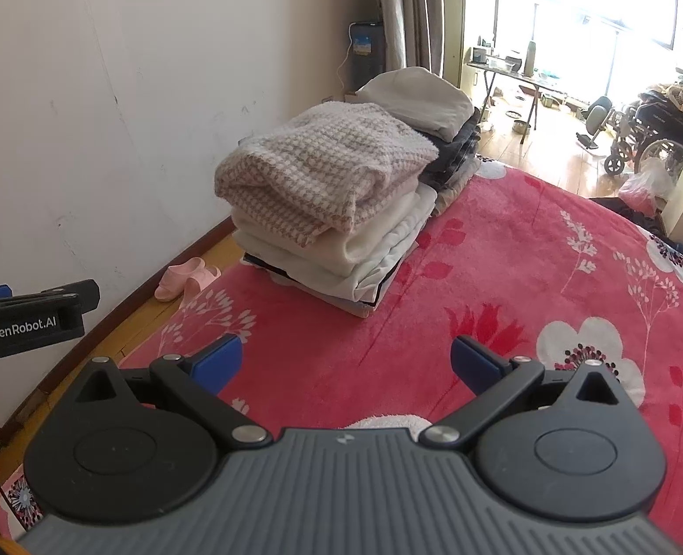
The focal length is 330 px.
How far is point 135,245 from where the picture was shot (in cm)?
105.5

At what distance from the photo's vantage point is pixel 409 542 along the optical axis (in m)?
0.04

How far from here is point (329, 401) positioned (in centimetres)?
39.7

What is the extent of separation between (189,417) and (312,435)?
0.109ft

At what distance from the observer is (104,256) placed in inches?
38.18

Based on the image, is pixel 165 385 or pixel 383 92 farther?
pixel 383 92

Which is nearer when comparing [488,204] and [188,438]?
[188,438]

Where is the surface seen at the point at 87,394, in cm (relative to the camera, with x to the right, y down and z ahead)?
(-7.4, 3.3, 6.9)

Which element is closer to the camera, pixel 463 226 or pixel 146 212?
pixel 463 226

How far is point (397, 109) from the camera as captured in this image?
57.2cm

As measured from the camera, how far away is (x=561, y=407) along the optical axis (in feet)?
0.20

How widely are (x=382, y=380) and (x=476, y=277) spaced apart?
25.0cm

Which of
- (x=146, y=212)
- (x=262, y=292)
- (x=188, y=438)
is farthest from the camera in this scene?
(x=146, y=212)

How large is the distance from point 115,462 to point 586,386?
121 millimetres

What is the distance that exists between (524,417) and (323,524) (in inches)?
1.98

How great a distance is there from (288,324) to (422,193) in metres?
0.32

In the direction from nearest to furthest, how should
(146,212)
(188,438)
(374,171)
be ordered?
(188,438), (374,171), (146,212)

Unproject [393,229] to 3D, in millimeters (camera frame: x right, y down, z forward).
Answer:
(76, -71, 477)

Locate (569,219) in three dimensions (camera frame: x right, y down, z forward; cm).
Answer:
(51.0, -13.2, 59.8)

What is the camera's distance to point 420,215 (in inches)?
20.63

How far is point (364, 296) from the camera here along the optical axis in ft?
1.38

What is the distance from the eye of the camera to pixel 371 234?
0.42m

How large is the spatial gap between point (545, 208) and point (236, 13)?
122.4 cm
